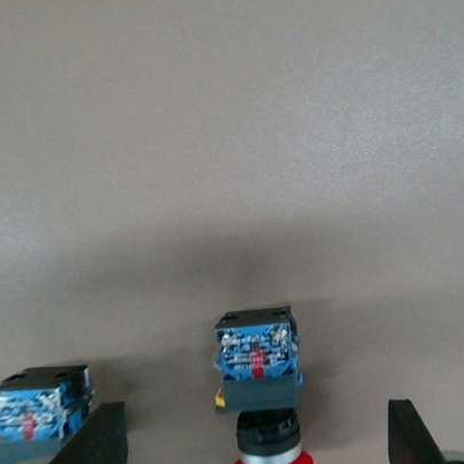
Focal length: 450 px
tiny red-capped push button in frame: yes
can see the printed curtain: no
